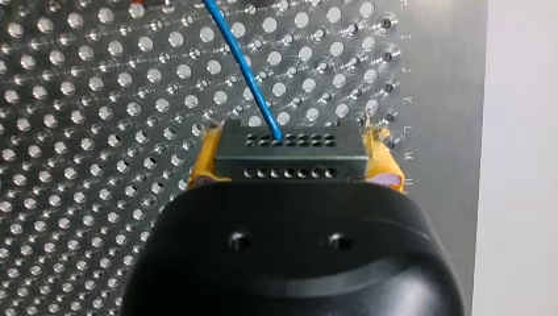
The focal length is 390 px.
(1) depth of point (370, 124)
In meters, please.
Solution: Approx. 0.270m
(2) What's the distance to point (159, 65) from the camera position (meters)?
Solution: Approx. 0.259m
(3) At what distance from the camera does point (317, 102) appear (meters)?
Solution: Approx. 0.265m
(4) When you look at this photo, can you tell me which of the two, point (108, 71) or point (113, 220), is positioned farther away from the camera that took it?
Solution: Point (113, 220)
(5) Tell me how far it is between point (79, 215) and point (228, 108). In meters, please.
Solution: Approx. 0.146m
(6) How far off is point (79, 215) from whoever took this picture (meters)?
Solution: Approx. 0.305m
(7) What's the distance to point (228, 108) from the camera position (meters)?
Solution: Approx. 0.269m
